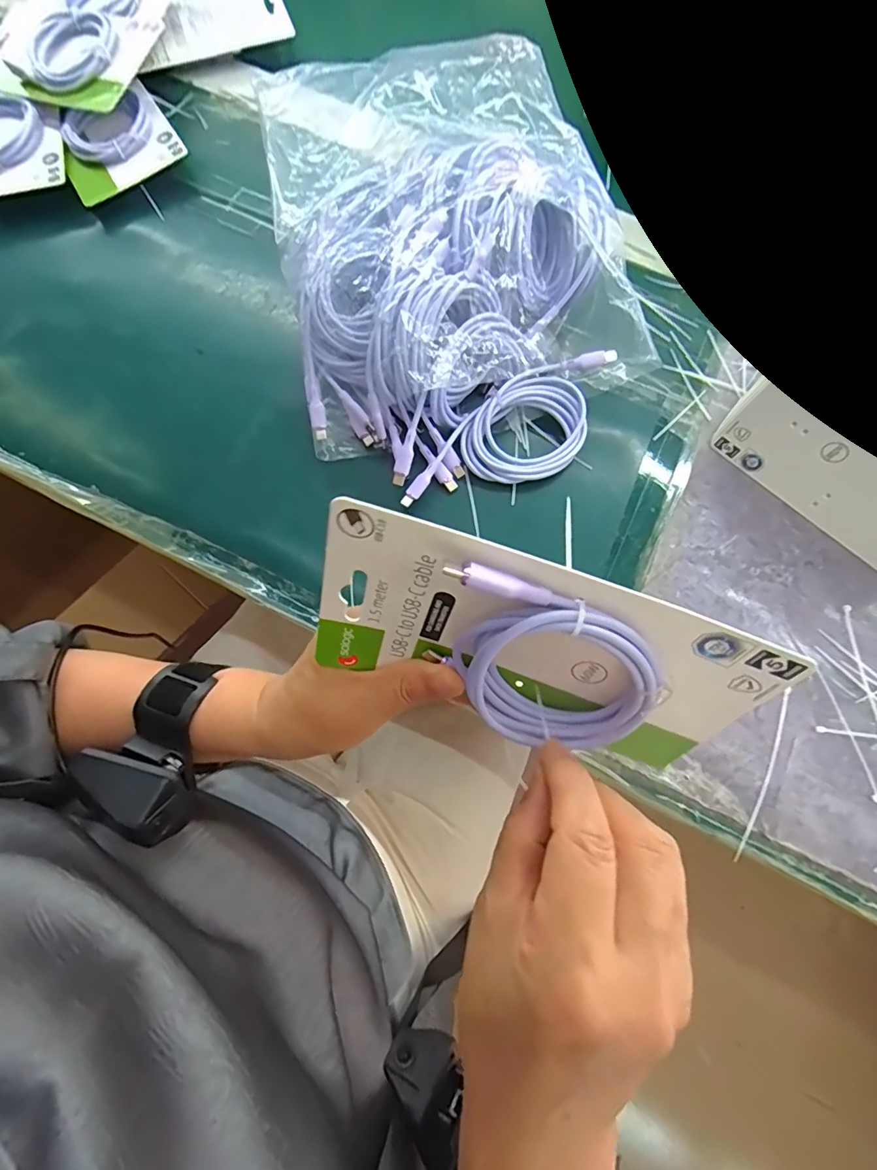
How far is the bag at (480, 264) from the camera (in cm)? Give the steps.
Edge pixels: (421, 47), (498, 483)
Real size ≈ 34.5 cm
Size in the image = sqrt((498 - 421)^2 + (483 - 47)^2) = 443 px
Focal length ≈ 490 px
Depth = focal length * real size / size in the image = 490 * 34.5 / 443 = 38.2 cm
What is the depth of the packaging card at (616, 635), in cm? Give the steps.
Edge pixels: (329, 512), (810, 674)
Real size ≈ 20.9 cm
Size in the image = sqrt((810 - 329)^2 + (674 - 512)^2) = 508 px
Depth = focal length * real size / size in the image = 490 * 20.9 / 508 = 20.2 cm
